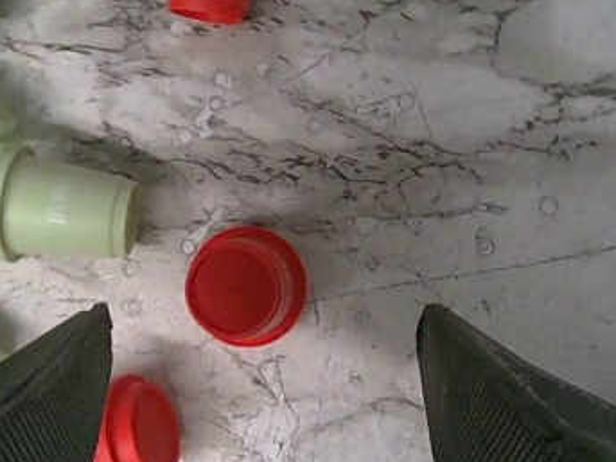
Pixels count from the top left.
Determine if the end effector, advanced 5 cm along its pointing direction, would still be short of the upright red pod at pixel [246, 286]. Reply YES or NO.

NO.

